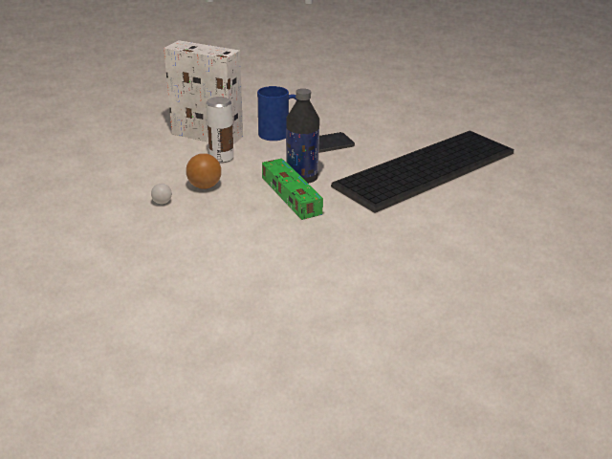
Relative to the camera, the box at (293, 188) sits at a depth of 132 centimeters.
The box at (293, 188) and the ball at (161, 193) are 25 centimeters apart.
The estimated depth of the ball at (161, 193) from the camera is 131 centimeters.
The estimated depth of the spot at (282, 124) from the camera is 157 centimeters.
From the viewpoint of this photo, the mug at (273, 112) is 155 centimeters away.
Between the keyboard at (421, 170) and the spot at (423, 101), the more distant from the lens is the spot at (423, 101).
